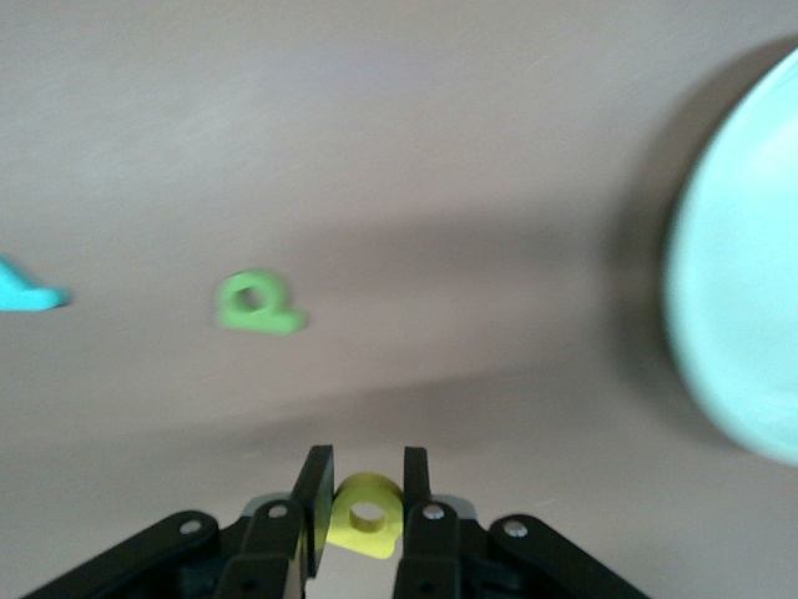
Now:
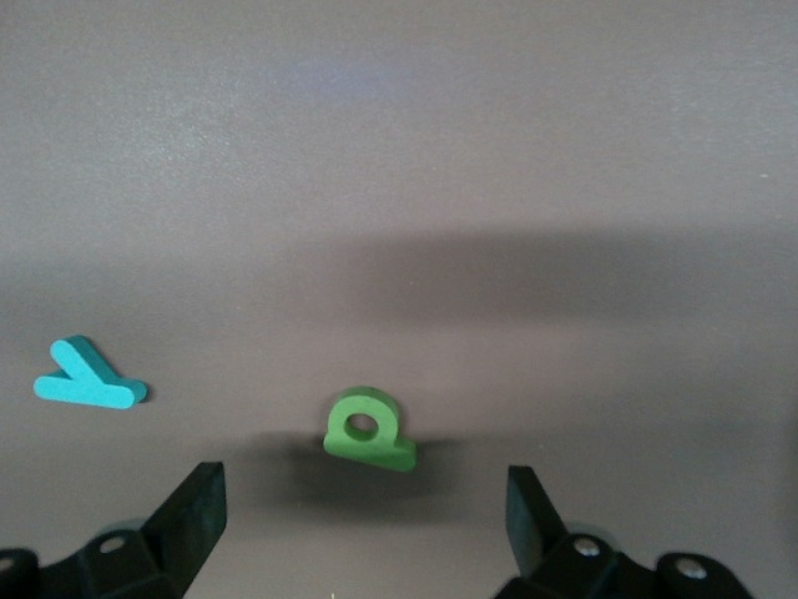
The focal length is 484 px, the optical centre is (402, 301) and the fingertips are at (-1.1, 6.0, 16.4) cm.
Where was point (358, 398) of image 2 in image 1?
[245, 276]
